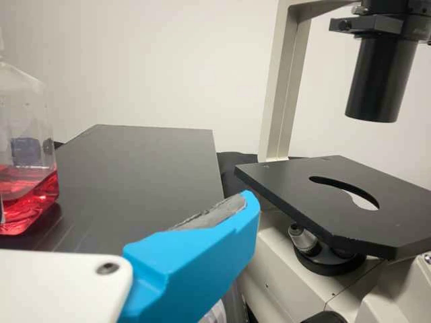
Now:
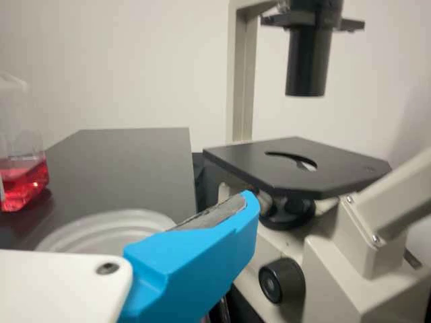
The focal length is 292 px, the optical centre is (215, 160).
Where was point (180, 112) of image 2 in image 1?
[201, 110]
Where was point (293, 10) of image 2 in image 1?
[372, 13]
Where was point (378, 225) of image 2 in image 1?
out of view
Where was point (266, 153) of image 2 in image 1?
[310, 178]
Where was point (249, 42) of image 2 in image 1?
[298, 45]
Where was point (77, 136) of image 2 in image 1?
[93, 132]
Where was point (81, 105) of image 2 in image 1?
[99, 95]
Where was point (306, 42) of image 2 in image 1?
[383, 54]
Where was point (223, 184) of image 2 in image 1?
hidden
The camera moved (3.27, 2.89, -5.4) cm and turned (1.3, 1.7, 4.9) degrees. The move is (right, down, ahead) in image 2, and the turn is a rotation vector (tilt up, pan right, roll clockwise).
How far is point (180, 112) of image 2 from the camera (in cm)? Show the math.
Same point in image 1: (201, 110)
Lens distortion: small
Corrected for the turn = (201, 110) rotated by (-1.3, -1.7, -4.9) degrees = (188, 118)
Parallax in x = 188 − 180 = 8 px, too small to triangulate
Depth by eye ≈ 95.1 cm
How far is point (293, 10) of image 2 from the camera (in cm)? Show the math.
Same point in image 1: (372, 13)
Lens distortion: small
Corrected for the turn = (372, 13) rotated by (-1.3, -1.7, -4.9) degrees = (347, 11)
Parallax in x = 347 − 293 = 54 px
Pixels from centre = 347 − 215 = 132 px
Depth = (focal length × move right − pixels from centre × move ahead) / parallax = (292 × 3.27 − 132 × (-5.4)) / 54 = (954.84 − (-712.8)) / 54 = 1667.64 / 54 = 30.9 cm
